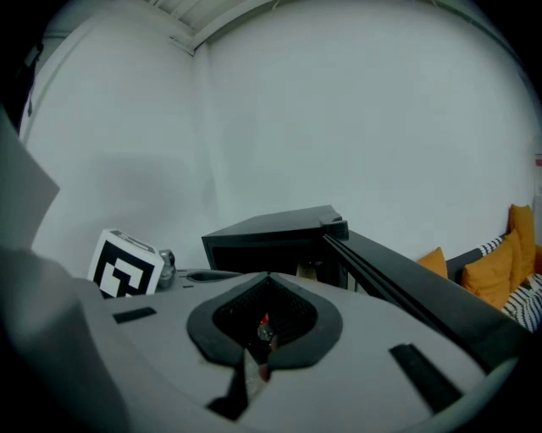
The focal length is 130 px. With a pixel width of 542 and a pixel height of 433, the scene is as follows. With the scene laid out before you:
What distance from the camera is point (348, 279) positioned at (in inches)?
6.52

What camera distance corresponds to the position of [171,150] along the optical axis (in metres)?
0.580

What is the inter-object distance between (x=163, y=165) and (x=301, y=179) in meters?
0.723

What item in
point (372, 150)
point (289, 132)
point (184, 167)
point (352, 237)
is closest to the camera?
point (352, 237)

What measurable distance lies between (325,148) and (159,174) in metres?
0.818

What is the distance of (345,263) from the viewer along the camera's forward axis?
12.5 centimetres

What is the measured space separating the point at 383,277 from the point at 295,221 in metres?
0.260

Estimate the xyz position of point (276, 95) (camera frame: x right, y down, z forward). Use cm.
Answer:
(2.7, -60.8, 52.6)

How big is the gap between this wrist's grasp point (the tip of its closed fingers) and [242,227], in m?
0.319

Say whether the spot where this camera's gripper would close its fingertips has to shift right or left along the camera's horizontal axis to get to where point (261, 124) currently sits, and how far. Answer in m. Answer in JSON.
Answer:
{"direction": "left", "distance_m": 0.045}

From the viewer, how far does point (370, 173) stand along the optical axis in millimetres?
448

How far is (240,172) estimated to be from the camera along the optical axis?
2.197ft

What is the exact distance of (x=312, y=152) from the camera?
525 mm

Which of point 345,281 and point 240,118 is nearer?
point 345,281

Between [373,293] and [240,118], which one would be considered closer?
[373,293]

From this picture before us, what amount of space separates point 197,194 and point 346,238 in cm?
80.9

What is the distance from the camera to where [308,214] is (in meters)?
0.406

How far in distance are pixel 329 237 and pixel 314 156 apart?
458 millimetres

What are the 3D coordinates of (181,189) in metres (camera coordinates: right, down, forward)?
(-0.508, -0.129, 0.633)

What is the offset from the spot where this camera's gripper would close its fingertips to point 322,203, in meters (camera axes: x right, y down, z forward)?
(0.236, -0.095, 0.445)

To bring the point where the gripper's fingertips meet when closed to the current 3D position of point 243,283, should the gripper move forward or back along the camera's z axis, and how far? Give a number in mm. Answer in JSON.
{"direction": "back", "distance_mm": 22}

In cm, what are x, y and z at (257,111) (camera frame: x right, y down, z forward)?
(-7.7, -54.6, 57.9)

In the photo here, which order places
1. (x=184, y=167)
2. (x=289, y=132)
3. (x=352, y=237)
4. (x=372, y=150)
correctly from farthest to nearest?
(x=184, y=167)
(x=289, y=132)
(x=372, y=150)
(x=352, y=237)

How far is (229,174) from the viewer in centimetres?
69.4

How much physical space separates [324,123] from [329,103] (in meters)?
0.110

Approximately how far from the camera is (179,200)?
61.2cm

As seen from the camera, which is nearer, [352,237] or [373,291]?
[373,291]
